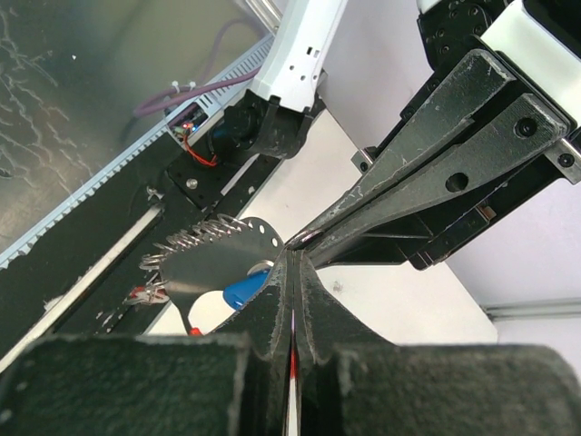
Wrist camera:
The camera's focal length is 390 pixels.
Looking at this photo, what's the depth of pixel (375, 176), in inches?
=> I'd estimate 6.6 in.
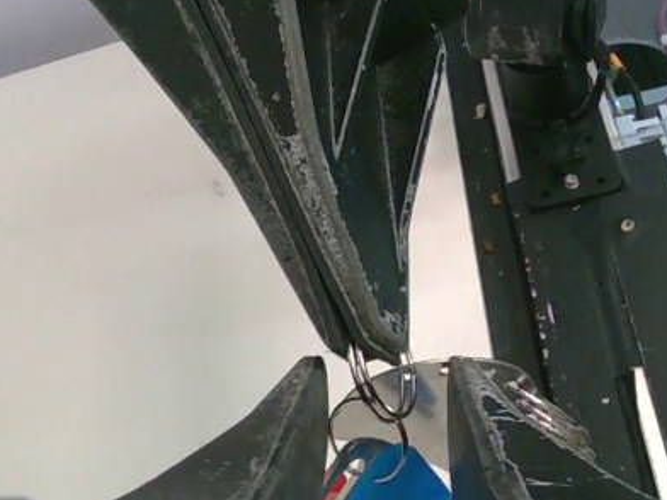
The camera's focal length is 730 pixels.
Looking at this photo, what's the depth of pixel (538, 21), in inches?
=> I'd estimate 18.2 in.
